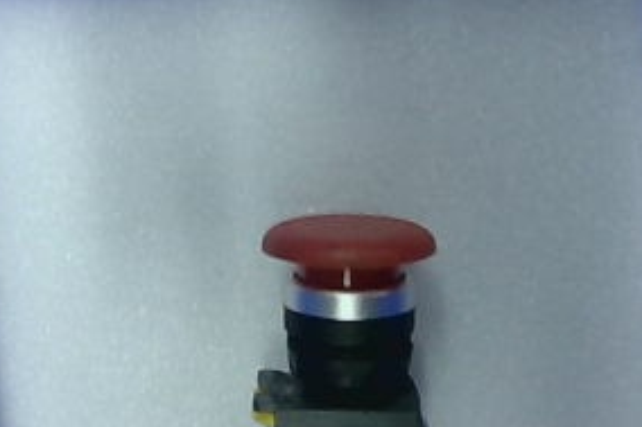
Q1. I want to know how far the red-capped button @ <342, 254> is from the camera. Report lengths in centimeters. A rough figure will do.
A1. 23 cm

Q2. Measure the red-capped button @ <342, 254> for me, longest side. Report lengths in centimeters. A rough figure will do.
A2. 4 cm

